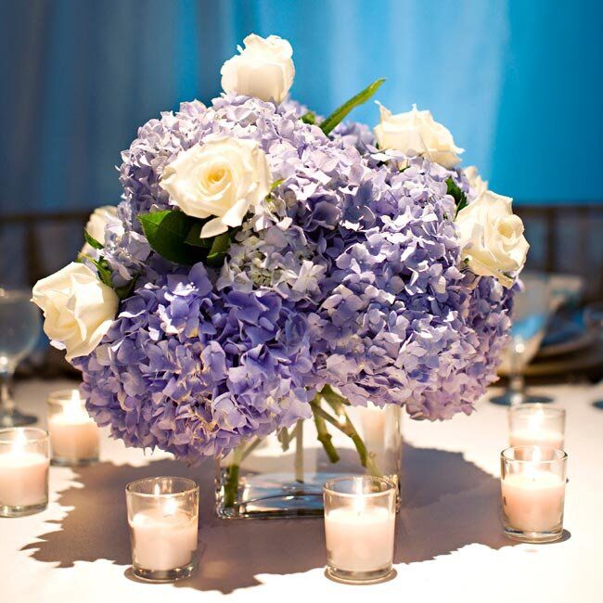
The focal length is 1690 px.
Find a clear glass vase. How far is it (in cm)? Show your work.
Pixel: (308, 462)
Opposite edges: (217, 497), (399, 429)
Size in pixels = √((399 - 217)² + (497 - 429)²) = 194 px
Physical size ≈ 14.6 cm
Distance = focal length × physical size / size in pixels = 1690 × 14.6 / 194 = 127.2 cm
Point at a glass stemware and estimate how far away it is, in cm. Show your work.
Pixel: (526, 338)
Opposite edges: (513, 404), (538, 274)
Size in pixels = √((538 - 513)² + (404 - 274)²) = 132 px
Physical size ≈ 13.2 cm
Distance = focal length × physical size / size in pixels = 1690 × 13.2 / 132 = 169.0 cm
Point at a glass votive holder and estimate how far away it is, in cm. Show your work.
Pixel: (359, 528)
Opposite edges: (358, 582), (360, 476)
Size in pixels = √((360 - 358)² + (582 - 476)²) = 106 px
Physical size ≈ 7.0 cm
Distance = focal length × physical size / size in pixels = 1690 × 7.0 / 106 = 111.6 cm
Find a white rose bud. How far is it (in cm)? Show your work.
Pixel: (218, 181)
Opposite edges: (170, 196), (268, 167)
Size in pixels = √((268 - 170)² + (196 - 167)²) = 102 px
Physical size ≈ 6.6 cm
Distance = focal length × physical size / size in pixels = 1690 × 6.6 / 102 = 109.4 cm
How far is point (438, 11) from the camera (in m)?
1.873
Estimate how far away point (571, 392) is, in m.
1.694
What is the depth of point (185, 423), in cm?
113.2
